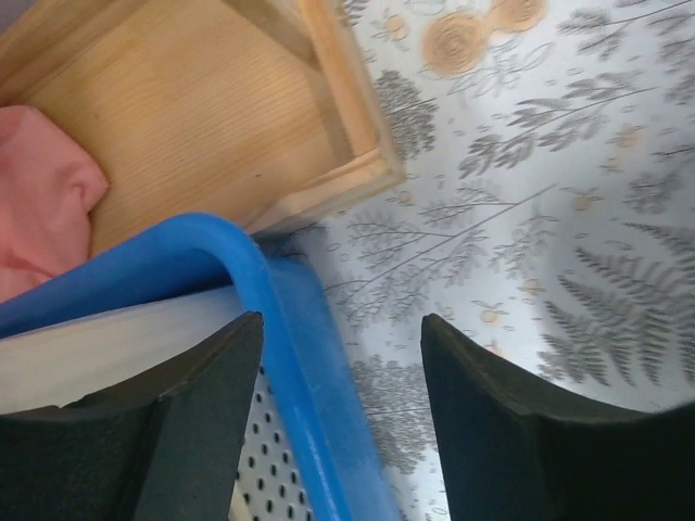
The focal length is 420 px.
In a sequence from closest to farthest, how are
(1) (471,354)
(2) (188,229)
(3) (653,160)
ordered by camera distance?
(1) (471,354), (2) (188,229), (3) (653,160)

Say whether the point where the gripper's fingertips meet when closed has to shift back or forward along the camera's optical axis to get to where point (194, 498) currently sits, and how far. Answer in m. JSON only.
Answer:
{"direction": "back", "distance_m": 0.063}

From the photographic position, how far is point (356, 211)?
0.302m

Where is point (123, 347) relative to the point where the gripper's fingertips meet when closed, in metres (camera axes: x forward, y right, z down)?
(0.021, -0.089, 0.015)

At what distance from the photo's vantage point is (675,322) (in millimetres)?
240

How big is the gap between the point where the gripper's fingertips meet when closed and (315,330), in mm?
129

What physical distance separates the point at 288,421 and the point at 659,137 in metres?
0.251

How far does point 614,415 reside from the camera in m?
0.064

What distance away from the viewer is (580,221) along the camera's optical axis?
0.828 ft

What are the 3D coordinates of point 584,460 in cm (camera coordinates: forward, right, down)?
(5.1, 2.9, 2.4)

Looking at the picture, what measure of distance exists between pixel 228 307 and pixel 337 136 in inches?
5.69

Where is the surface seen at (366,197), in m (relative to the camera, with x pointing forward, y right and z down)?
(0.288, 0.011, -0.047)

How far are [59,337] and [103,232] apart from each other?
26.7 centimetres

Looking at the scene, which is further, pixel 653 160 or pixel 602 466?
pixel 653 160

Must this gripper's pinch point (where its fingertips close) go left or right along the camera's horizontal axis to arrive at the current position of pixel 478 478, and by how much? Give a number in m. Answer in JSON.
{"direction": "right", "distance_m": 0.031}

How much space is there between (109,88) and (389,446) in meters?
0.381

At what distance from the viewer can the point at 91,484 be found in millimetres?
56

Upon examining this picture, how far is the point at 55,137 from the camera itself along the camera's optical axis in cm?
36.9

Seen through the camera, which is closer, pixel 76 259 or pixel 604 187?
pixel 604 187

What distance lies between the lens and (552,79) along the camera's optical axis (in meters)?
0.250

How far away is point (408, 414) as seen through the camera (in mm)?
304

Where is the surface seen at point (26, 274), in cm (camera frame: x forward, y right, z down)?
(41.0, -31.7, 0.8)

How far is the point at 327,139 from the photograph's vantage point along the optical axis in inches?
11.83

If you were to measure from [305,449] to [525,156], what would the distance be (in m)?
0.210

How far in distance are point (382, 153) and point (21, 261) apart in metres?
0.384

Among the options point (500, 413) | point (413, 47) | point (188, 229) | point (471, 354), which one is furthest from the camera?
point (413, 47)

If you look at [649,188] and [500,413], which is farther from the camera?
[649,188]
